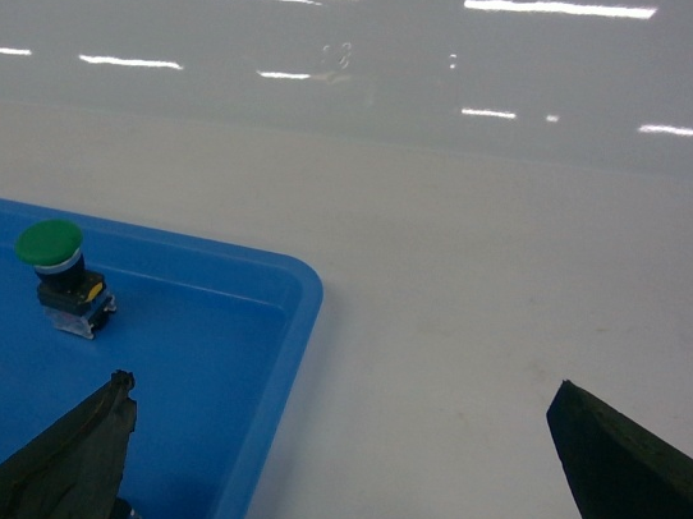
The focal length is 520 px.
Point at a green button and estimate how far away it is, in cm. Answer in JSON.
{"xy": [53, 240], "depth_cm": 30.0}
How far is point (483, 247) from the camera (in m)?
0.407
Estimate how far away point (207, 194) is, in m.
0.460
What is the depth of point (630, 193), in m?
0.452
